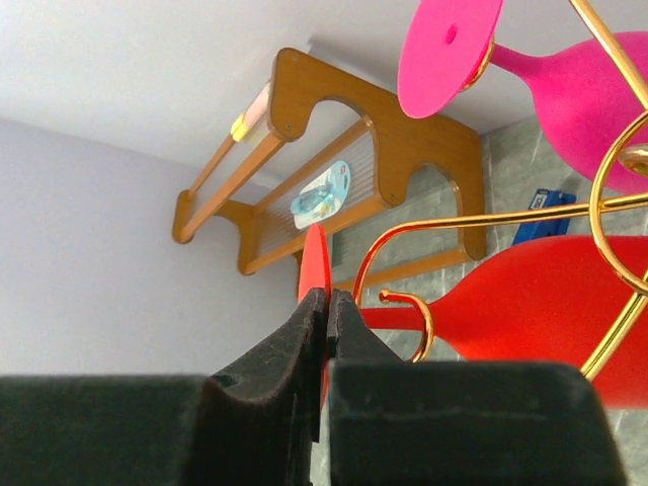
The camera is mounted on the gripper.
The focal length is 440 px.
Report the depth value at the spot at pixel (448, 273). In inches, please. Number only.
24.1
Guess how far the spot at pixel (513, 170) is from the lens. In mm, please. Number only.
544
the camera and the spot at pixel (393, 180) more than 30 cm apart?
Yes.
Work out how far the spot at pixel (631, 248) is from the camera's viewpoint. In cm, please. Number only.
17.8
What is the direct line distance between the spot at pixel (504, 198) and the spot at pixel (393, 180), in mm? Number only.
157
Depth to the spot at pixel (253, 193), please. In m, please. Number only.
0.907
